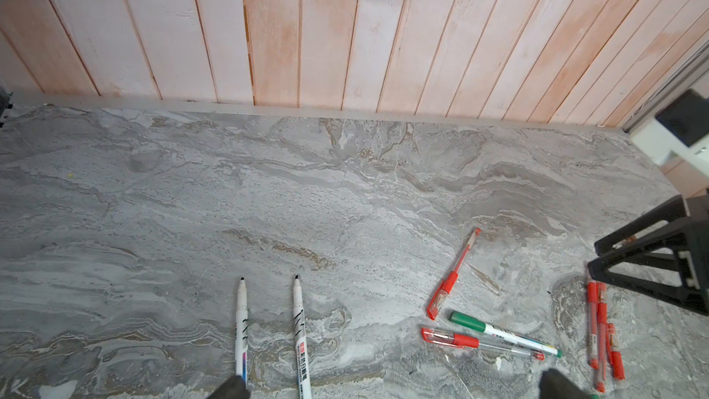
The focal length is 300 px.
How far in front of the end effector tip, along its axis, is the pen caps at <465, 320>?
0.189 metres
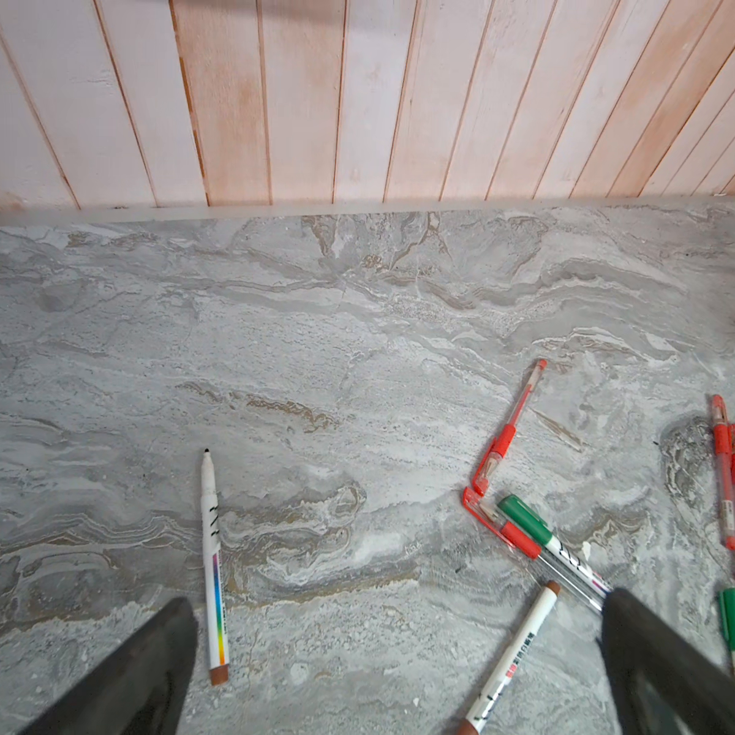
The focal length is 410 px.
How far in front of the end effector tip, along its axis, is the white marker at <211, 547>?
0.125 metres
